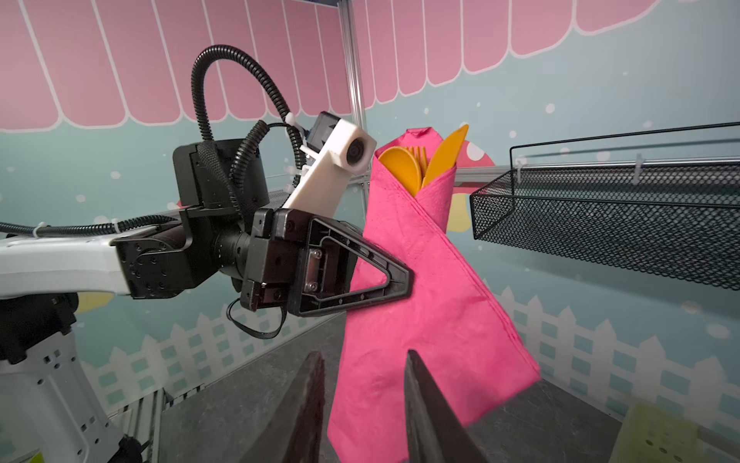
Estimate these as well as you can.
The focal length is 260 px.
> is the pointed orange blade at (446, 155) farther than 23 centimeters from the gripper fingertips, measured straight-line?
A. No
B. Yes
A
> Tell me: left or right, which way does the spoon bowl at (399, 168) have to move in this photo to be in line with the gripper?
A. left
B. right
A
